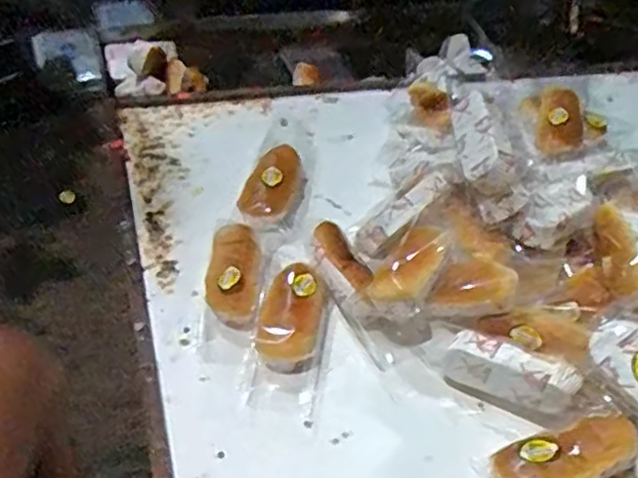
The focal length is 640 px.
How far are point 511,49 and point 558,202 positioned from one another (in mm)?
1093

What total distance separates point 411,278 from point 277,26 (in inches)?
38.11

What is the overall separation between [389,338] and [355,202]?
0.24 metres

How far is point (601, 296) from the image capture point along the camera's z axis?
0.76m

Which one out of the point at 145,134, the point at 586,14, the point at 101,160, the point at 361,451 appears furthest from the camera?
the point at 586,14

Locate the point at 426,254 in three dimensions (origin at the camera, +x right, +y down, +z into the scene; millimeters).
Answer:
(124, 21, 758)

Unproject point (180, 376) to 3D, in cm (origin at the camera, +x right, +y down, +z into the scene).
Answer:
(-16.0, 15.9, 71.7)

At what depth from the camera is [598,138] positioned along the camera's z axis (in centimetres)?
106.3

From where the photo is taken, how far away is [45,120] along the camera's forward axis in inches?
55.64

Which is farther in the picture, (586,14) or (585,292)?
(586,14)

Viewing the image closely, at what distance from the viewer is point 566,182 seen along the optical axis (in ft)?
2.82

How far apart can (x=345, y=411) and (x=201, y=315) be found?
8.34 inches

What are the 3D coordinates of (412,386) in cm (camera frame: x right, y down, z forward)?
(10.9, 17.5, 74.1)

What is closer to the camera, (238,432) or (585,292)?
(238,432)

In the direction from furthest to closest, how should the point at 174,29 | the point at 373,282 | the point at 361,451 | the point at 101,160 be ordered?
the point at 174,29 → the point at 101,160 → the point at 373,282 → the point at 361,451

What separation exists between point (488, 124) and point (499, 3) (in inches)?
43.47

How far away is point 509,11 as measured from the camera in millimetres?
1779

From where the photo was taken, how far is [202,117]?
103.6 cm

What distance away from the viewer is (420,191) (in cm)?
82.3

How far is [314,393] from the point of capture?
721 mm

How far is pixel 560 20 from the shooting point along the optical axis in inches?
68.96

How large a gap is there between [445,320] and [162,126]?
54.1 centimetres

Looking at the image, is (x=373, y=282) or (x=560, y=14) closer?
(x=373, y=282)
